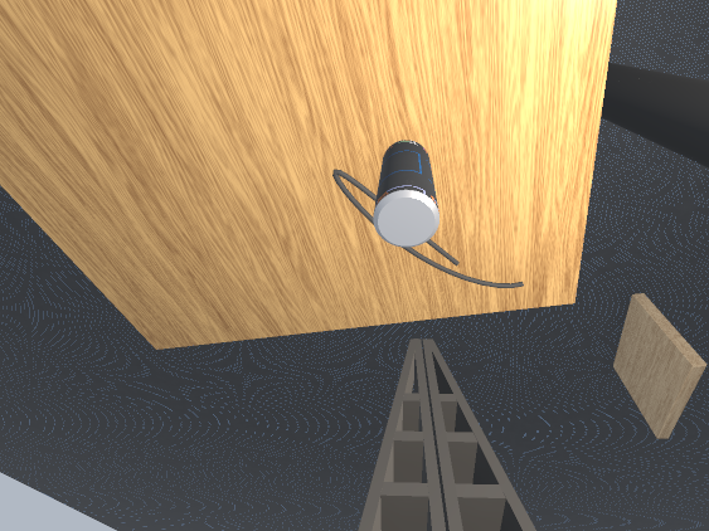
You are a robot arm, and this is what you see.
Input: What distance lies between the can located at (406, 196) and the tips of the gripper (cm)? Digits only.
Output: 14
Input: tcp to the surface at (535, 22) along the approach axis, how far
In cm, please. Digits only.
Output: 24
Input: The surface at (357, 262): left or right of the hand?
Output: left
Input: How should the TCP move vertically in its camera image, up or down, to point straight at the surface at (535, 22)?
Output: up
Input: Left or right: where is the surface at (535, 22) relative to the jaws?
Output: right
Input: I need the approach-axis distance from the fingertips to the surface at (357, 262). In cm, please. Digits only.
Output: 31
